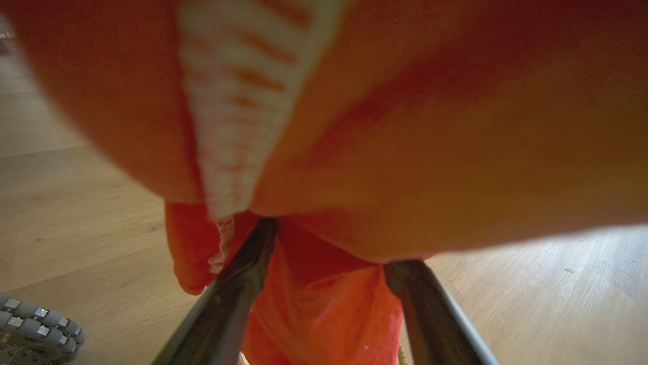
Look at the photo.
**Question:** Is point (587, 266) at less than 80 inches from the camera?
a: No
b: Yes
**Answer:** b

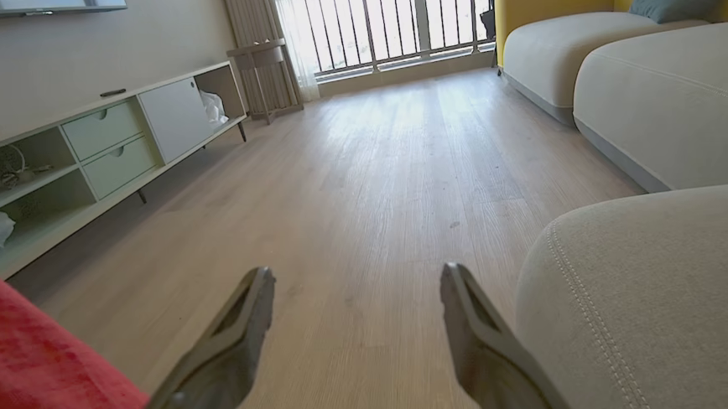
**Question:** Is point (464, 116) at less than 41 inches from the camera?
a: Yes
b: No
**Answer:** b

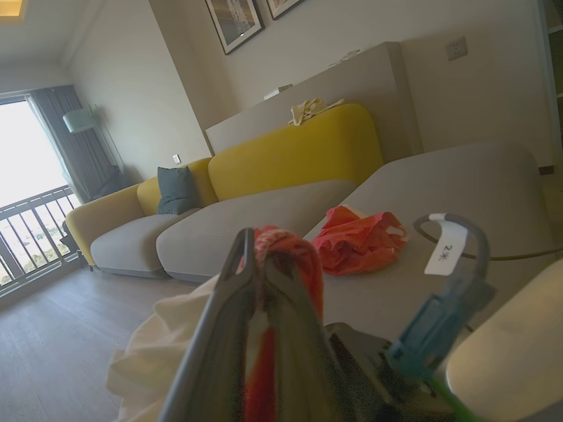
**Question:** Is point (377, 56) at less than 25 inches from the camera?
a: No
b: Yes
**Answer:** a

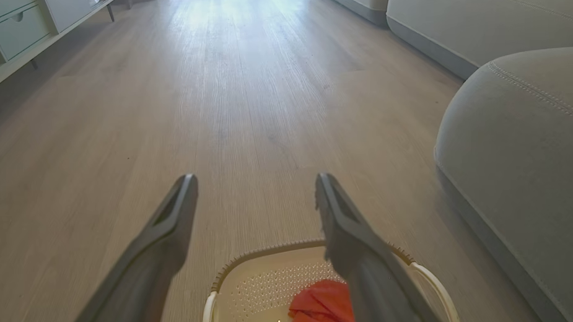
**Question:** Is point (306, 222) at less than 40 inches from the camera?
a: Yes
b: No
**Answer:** a

